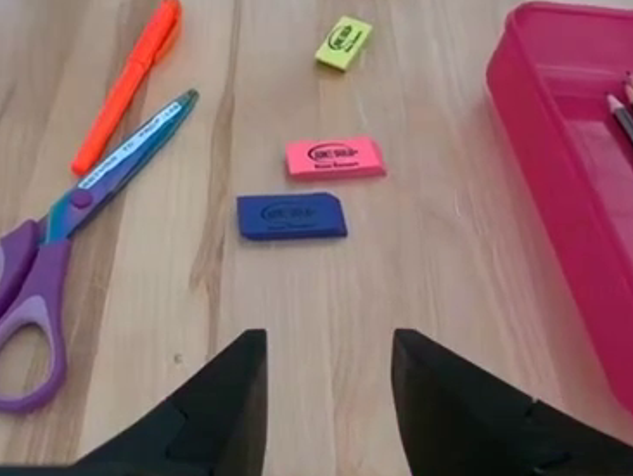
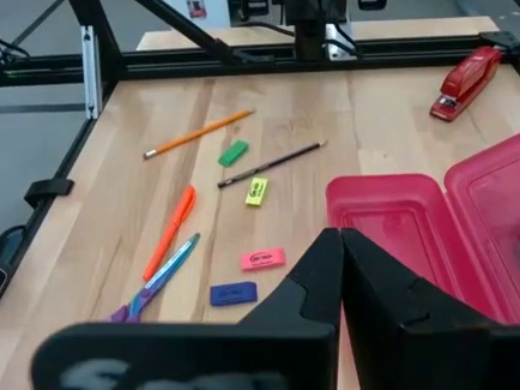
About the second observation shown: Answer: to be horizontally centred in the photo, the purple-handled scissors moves right.
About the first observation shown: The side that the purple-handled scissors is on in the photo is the left.
